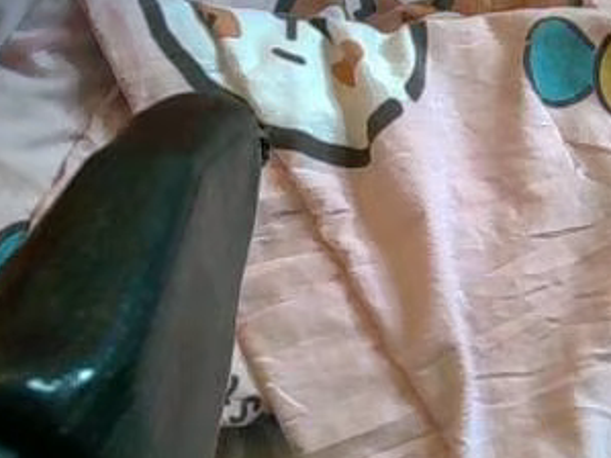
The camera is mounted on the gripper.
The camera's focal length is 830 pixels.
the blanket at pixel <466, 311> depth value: 25.5 cm.
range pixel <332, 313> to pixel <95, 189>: 19.4 cm.
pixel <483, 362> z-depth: 24.8 cm.
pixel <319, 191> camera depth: 27.7 cm.
